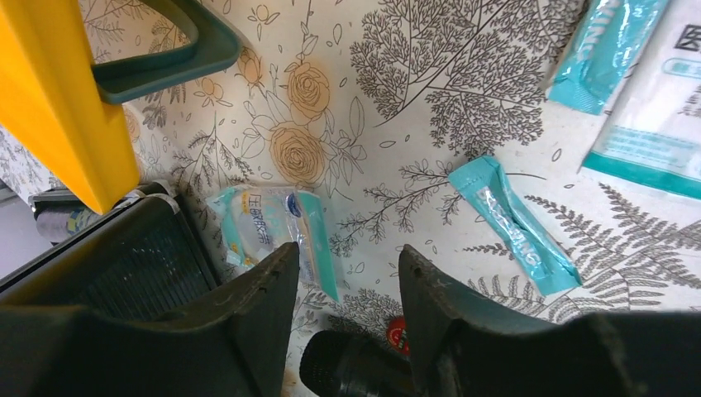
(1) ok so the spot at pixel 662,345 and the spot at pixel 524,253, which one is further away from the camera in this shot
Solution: the spot at pixel 524,253
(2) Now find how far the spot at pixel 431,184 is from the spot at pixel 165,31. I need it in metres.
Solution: 0.185 m
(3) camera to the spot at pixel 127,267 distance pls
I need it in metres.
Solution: 0.185 m
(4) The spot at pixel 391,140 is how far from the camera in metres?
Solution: 0.178 m
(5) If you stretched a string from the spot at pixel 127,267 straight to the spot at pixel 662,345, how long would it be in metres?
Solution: 0.213 m
